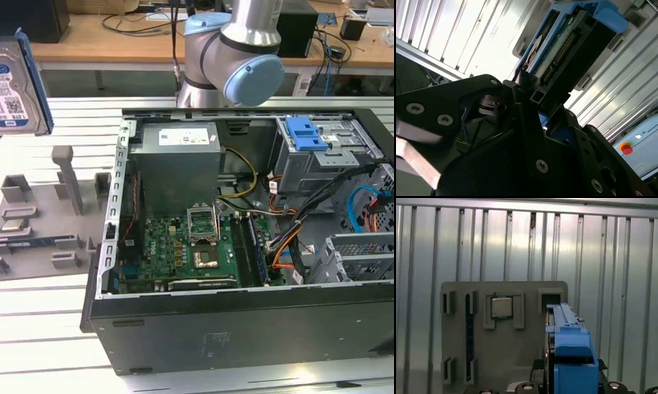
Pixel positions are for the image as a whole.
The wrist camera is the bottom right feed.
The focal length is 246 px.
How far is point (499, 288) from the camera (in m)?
0.399
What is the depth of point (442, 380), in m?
0.378
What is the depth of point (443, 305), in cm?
37.8
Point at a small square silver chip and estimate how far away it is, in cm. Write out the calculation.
Position in the image: (500, 307)
Opposite edges: (491, 307), (512, 307)
Size in the image = 512 - 491 = 21 px
Actual size ≈ 3.3 cm
Depth = focal length · actual size / size in the image = 246 · 3.3 / 21 = 38.7 cm
